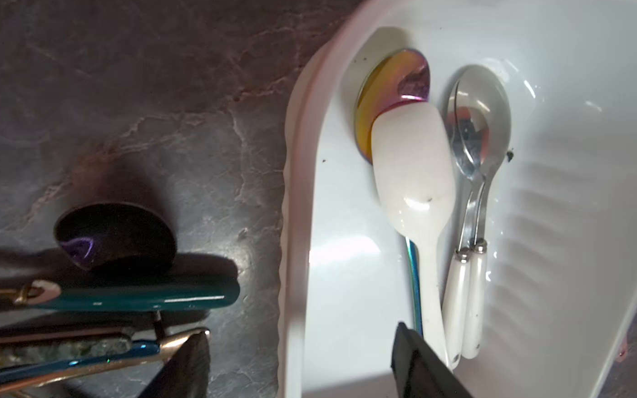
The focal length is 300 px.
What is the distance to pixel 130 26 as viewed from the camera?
0.346 feet

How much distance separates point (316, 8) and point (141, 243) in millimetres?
114

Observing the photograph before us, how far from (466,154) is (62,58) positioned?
0.180m

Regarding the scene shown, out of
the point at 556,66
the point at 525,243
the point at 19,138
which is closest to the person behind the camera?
the point at 19,138

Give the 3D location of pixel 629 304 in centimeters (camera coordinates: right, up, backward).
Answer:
(14.0, -4.4, -14.9)

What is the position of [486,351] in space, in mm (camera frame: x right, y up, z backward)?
(112, -95, -218)

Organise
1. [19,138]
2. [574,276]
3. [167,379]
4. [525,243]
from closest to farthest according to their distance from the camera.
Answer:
1. [167,379]
2. [19,138]
3. [574,276]
4. [525,243]

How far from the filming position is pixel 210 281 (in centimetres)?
14.3

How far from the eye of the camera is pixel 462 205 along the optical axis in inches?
7.09

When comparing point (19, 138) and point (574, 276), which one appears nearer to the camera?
point (19, 138)

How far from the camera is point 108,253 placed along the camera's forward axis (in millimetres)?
114

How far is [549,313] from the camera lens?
0.184 metres

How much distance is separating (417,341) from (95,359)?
5.32 inches

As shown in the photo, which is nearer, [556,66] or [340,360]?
[556,66]

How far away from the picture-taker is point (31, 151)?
0.110 meters

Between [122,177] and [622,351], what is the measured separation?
439 mm

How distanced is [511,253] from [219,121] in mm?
185

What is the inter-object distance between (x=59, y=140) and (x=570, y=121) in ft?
0.741

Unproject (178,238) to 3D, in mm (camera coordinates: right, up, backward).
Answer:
(-65, -17, -140)

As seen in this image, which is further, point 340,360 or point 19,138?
point 340,360

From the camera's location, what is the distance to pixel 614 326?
6.13 inches

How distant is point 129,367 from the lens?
157 mm

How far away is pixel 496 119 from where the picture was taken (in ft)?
0.520
